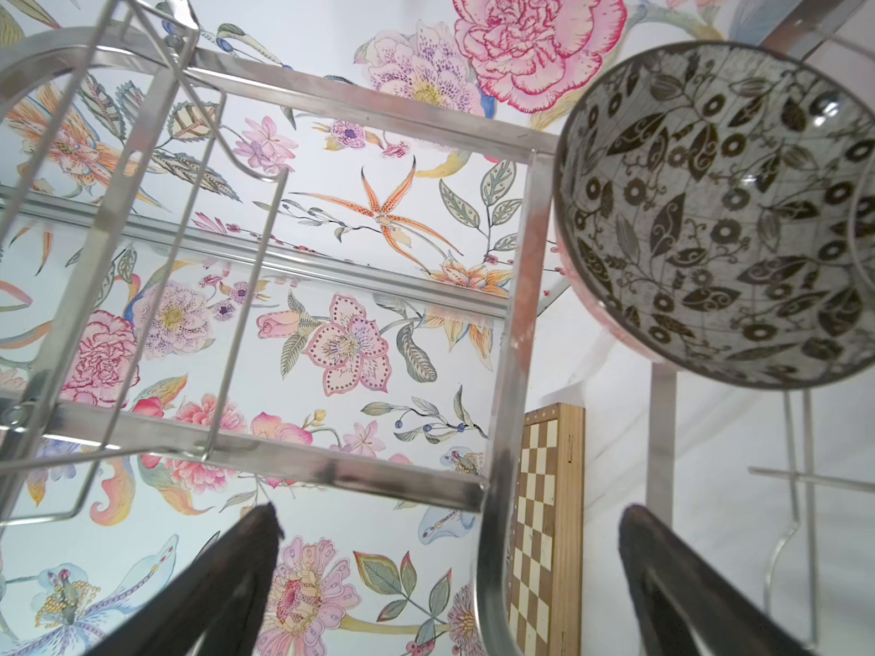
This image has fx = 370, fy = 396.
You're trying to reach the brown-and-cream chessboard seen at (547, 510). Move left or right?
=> Confirmed: right.
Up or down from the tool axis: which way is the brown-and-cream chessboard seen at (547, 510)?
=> Go down.
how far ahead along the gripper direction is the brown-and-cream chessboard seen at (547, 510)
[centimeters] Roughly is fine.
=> 19 cm forward.
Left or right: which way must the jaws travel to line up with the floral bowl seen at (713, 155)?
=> For the floral bowl seen at (713, 155), it's right.
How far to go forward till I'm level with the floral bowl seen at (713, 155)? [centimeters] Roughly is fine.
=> 11 cm from the fingertips.
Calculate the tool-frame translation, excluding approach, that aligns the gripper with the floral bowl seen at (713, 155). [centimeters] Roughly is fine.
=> Move 12 cm right and 7 cm up.
